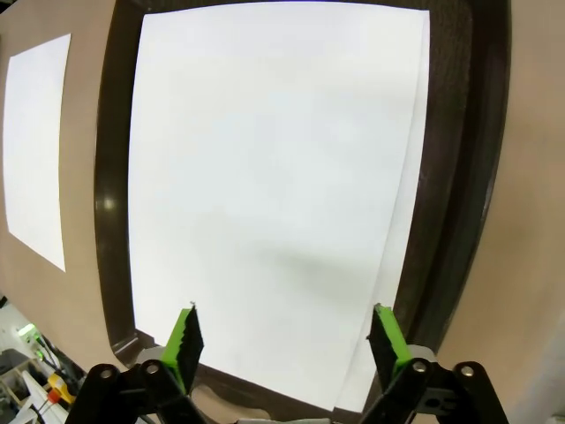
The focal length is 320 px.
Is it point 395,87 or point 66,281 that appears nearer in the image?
point 395,87

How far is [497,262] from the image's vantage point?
17.0 centimetres

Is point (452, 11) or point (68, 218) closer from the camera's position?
point (452, 11)

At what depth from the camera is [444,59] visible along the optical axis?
15.2 centimetres

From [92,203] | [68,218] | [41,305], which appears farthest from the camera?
[41,305]

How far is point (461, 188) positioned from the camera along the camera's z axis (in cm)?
16.5

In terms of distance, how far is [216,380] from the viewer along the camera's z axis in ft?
0.891

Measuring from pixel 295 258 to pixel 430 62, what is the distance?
0.500ft

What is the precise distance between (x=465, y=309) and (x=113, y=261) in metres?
0.296

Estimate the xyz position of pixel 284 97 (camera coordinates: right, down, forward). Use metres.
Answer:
(0.000, -0.078, 0.192)

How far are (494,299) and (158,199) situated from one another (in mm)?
262

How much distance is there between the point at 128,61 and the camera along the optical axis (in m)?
0.222

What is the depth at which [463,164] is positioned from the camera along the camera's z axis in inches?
6.39

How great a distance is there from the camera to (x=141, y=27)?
21.6cm

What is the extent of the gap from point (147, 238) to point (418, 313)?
22.3 cm

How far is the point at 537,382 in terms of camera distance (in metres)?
0.171

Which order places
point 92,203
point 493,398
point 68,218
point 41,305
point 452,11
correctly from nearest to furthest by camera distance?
point 493,398 < point 452,11 < point 92,203 < point 68,218 < point 41,305

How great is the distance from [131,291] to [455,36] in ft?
1.112

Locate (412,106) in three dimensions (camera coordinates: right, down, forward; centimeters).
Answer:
(7.4, -6.6, 16.6)

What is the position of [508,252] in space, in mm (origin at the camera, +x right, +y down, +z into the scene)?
(141, 20, 166)

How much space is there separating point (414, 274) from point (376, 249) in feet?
0.097

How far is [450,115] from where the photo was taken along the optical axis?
0.523 feet

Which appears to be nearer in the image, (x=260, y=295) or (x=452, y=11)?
(x=452, y=11)
